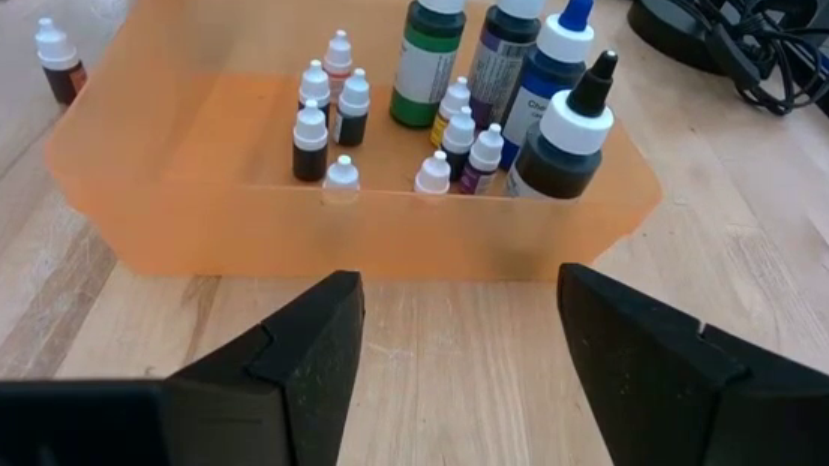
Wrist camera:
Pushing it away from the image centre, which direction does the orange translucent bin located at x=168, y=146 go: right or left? left
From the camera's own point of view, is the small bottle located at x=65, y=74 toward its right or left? left
